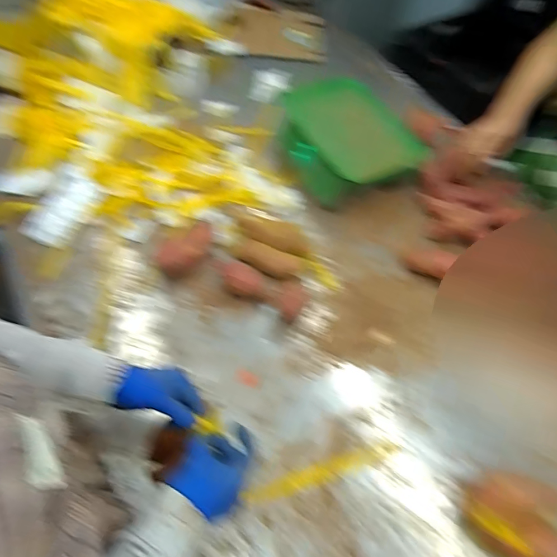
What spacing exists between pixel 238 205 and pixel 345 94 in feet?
1.154

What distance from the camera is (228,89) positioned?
1011 millimetres

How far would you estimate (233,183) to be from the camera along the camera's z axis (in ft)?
2.740

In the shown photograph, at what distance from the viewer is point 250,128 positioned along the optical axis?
0.933 m

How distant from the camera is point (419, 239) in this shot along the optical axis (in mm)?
807

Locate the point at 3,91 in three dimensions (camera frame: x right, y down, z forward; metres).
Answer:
(-0.617, -0.418, 0.906)

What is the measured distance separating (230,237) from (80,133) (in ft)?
1.375

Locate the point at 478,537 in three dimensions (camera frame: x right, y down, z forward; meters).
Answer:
(0.273, 0.354, 0.553)

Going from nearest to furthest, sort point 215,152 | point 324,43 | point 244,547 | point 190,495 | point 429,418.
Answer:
point 190,495 < point 244,547 < point 429,418 < point 215,152 < point 324,43

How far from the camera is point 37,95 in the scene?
2.931 ft

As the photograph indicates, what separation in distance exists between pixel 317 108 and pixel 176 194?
15.08 inches

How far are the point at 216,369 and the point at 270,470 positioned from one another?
6.70 inches

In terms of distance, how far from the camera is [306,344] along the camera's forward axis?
686 mm

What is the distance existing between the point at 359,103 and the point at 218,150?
1.072 ft

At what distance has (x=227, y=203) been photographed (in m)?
0.812

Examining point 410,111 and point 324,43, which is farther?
point 324,43

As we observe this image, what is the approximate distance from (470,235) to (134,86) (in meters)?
0.832

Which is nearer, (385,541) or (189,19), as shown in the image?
(385,541)

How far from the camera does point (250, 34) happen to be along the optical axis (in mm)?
1141

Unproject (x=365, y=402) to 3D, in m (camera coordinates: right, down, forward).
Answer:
(0.138, 0.196, 0.640)

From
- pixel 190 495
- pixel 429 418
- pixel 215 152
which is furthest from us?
pixel 215 152

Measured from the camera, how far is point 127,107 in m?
0.926

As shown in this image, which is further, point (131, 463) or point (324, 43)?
point (324, 43)
